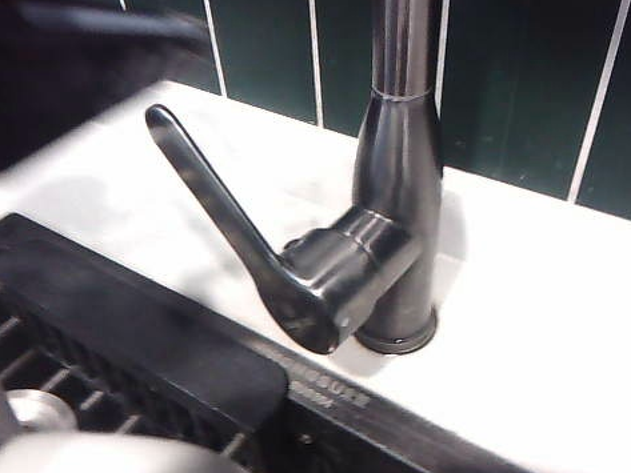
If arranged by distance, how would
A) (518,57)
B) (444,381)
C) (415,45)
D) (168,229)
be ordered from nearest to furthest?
(415,45)
(518,57)
(444,381)
(168,229)

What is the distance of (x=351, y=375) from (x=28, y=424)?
19.4 centimetres

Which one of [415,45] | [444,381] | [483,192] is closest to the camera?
[415,45]

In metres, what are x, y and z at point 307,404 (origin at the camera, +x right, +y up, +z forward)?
(-0.004, -0.081, 0.291)

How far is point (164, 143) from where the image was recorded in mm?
226

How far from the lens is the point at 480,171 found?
333 millimetres

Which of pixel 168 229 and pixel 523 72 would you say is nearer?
pixel 523 72

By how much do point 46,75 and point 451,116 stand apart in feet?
0.642

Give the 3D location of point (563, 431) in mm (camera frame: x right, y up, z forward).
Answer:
(116, -91, 279)

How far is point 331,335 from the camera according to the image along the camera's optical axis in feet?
0.778

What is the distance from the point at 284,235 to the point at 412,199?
15.1 cm

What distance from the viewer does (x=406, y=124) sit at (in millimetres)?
237

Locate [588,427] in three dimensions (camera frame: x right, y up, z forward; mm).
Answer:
(129, -90, 279)

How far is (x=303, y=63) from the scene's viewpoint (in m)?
0.359

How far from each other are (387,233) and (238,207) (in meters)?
0.066

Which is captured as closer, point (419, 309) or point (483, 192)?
point (419, 309)

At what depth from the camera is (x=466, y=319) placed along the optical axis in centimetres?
33.5

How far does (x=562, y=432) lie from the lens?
0.278m

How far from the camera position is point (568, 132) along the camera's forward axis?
0.290 m

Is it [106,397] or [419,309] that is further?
[106,397]

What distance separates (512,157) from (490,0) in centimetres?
8.1

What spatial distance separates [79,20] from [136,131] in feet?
0.903

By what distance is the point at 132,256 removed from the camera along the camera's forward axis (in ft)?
1.267
